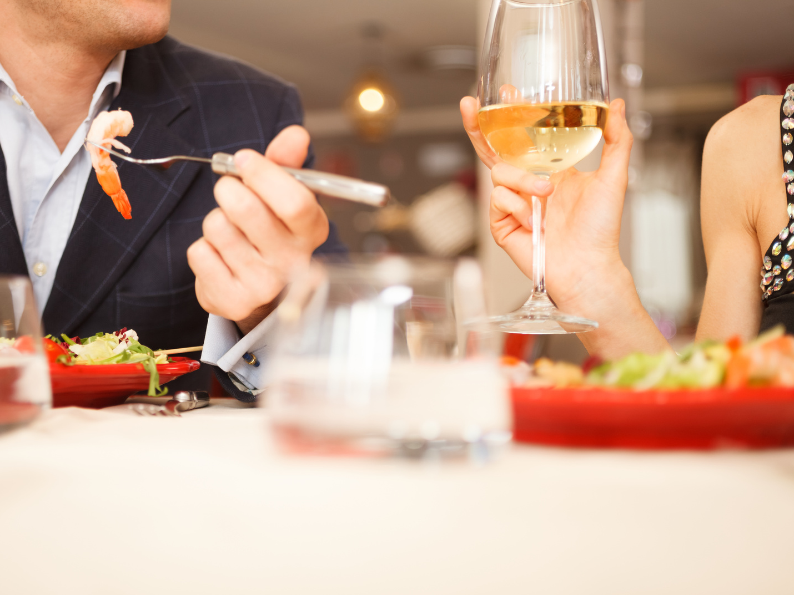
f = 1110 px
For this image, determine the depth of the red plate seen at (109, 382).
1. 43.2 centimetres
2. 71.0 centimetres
2
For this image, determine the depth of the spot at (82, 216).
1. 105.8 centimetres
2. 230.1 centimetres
1
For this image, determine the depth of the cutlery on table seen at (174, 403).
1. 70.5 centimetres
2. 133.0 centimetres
1
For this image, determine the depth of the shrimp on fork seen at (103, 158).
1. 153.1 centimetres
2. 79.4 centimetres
2
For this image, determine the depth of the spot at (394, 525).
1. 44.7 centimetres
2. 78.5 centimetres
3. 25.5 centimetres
1
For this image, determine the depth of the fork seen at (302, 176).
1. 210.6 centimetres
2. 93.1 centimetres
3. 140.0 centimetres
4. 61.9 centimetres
4
